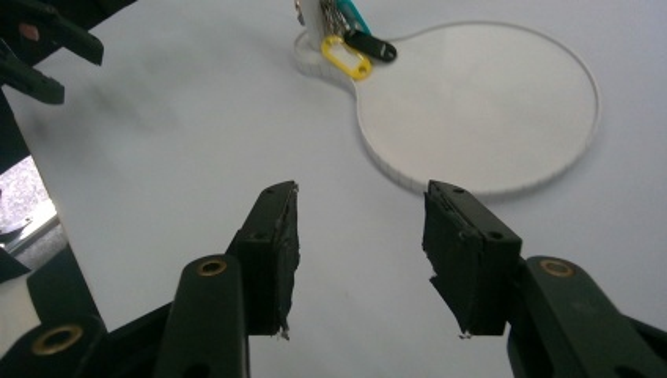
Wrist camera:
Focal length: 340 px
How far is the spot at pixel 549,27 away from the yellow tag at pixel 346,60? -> The estimated distance from the yellow tag at pixel 346,60 to the spot at pixel 549,27 is 6.8 in.
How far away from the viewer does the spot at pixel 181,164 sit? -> The depth of the spot at pixel 181,164 is 11.9 in.
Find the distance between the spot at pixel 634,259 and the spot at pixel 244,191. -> Measured point to point, the spot at pixel 634,259 and the spot at pixel 244,191 are 10.1 in apart.
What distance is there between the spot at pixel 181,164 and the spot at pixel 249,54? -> The actual distance between the spot at pixel 181,164 and the spot at pixel 249,54 is close to 5.5 in.
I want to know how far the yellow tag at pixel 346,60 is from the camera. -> The depth of the yellow tag at pixel 346,60 is 11.8 in.
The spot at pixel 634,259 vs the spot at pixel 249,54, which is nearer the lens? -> Looking at the spot at pixel 634,259 and the spot at pixel 249,54, what sits nearer the lens is the spot at pixel 634,259.
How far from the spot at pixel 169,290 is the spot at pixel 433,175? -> The estimated distance from the spot at pixel 169,290 to the spot at pixel 433,175 is 8.0 in.
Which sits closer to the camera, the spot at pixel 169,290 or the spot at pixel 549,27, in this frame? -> Between the spot at pixel 549,27 and the spot at pixel 169,290, the nearer to the camera turns out to be the spot at pixel 169,290.
